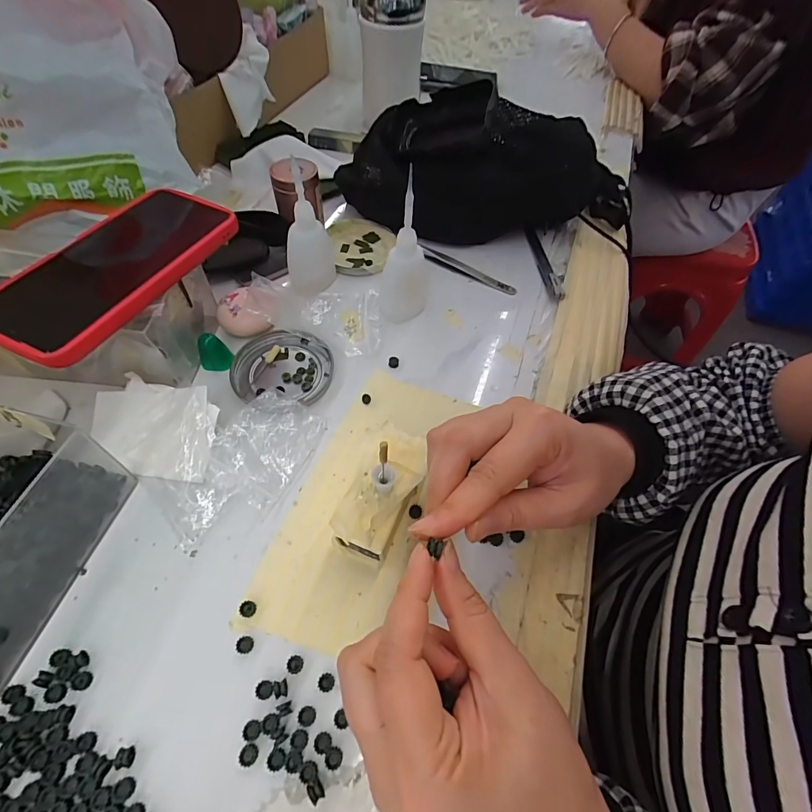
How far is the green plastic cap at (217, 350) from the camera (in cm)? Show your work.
Opposite edges: (212, 333), (212, 371)
Physical size ≈ 3.0 cm
Apparent size = 371 - 333 = 38 px
Focal length ≈ 410 px
Distance = focal length · physical size / apparent size = 410 · 3.0 / 38 = 32.4 cm
